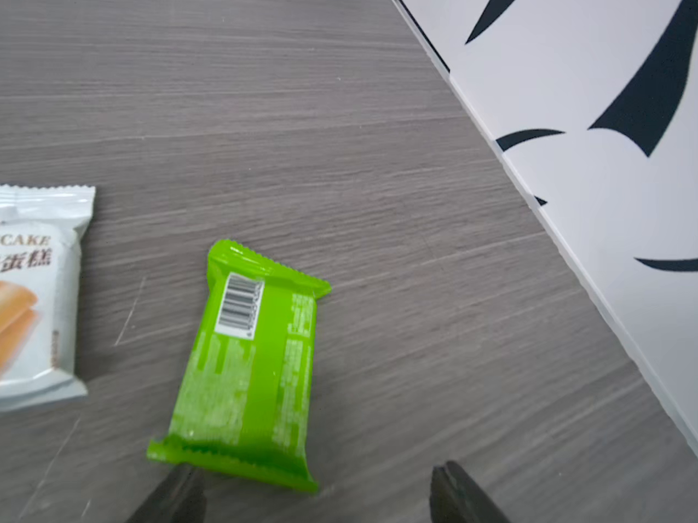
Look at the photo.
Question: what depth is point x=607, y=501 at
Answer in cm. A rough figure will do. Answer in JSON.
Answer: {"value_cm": 16}

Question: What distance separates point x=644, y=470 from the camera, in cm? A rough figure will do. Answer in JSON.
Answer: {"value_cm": 18}

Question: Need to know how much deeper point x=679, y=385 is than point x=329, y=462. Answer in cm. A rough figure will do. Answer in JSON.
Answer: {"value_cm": 12}

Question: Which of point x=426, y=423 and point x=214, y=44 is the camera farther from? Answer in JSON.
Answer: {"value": "point x=214, y=44"}

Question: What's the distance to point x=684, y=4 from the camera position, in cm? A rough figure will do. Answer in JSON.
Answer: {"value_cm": 23}

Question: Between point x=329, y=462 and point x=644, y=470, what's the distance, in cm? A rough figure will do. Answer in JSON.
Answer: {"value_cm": 15}

